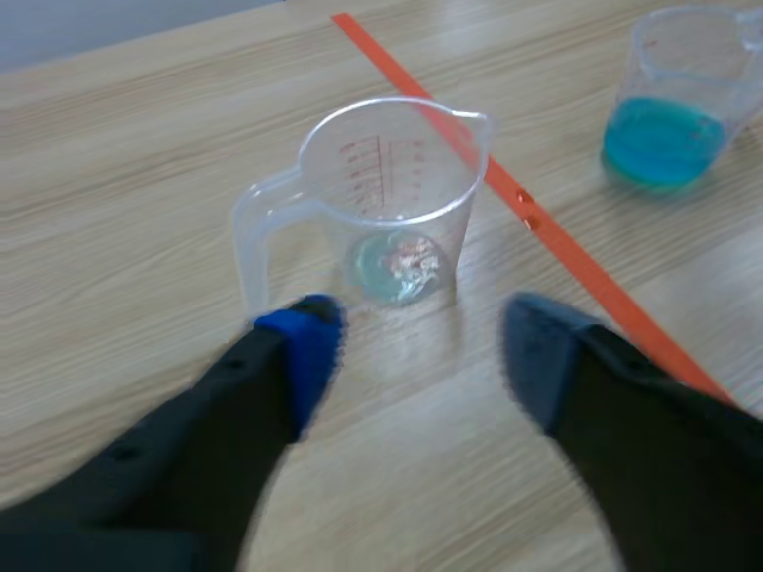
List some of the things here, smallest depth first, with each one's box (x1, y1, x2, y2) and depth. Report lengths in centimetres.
clear plastic measuring cup: [604, 6, 763, 185]; 26.1 cm
red tape strip: [331, 13, 732, 403]; 26.8 cm
clear plastic measuring cup: [232, 97, 491, 313]; 29.3 cm

